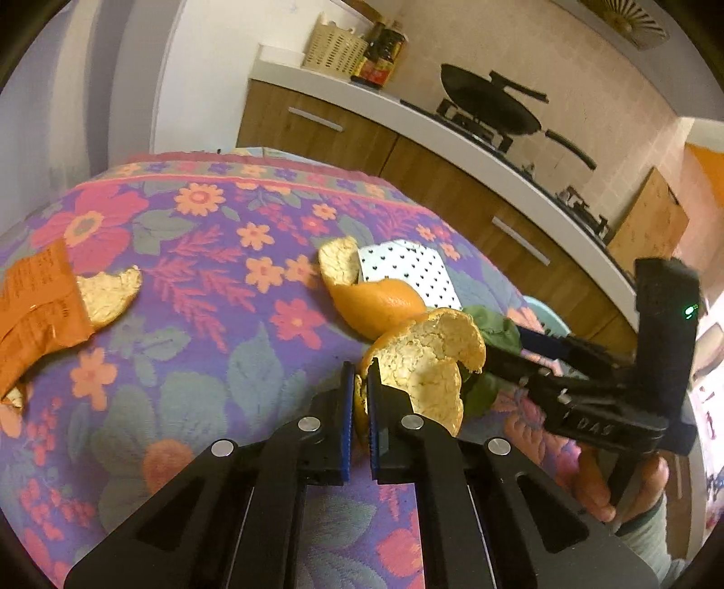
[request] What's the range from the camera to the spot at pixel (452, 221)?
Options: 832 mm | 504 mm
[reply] 504 mm
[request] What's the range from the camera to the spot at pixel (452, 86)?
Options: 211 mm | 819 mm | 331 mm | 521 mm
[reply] 521 mm
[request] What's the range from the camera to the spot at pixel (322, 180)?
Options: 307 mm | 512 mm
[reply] 307 mm
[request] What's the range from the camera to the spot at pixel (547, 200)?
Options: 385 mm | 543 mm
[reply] 385 mm
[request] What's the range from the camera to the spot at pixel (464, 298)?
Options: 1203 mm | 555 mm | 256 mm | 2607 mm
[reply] 256 mm
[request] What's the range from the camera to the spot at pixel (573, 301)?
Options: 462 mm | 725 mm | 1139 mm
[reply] 462 mm
